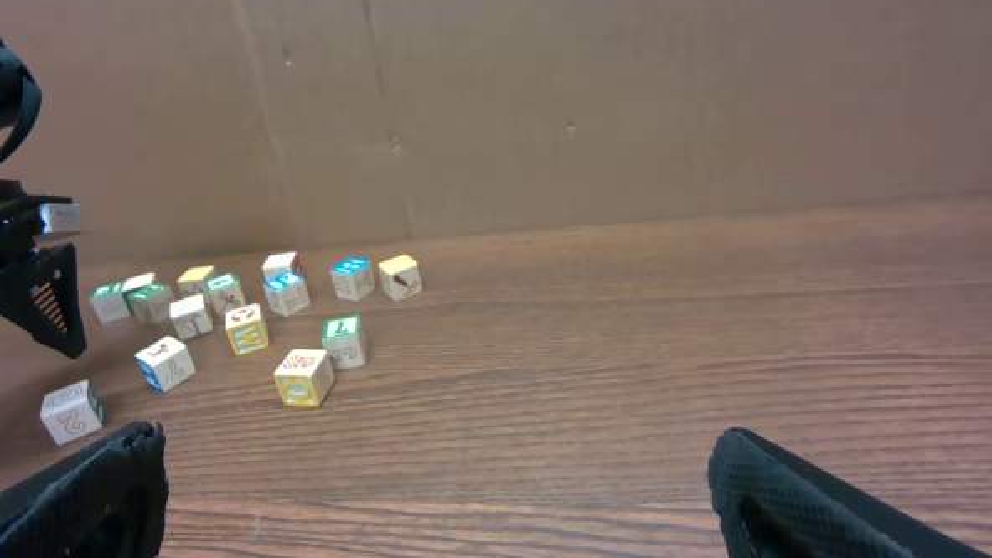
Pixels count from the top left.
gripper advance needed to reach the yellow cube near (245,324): 330 millimeters.
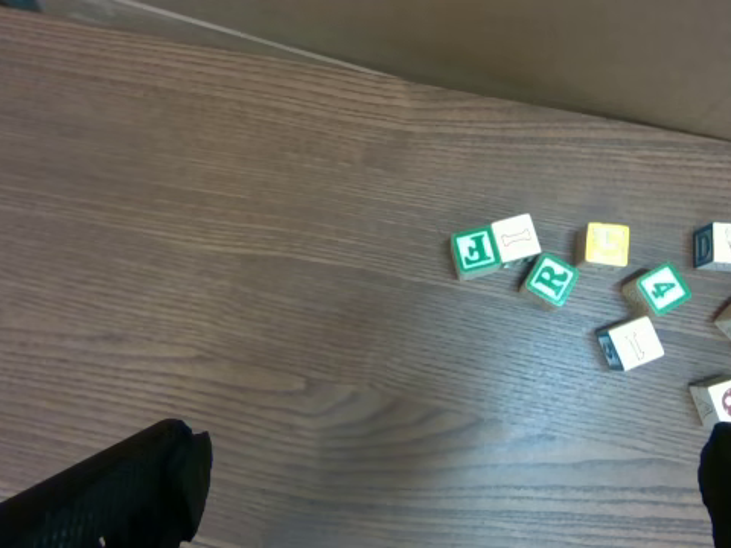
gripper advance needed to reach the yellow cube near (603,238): 261 millimeters.
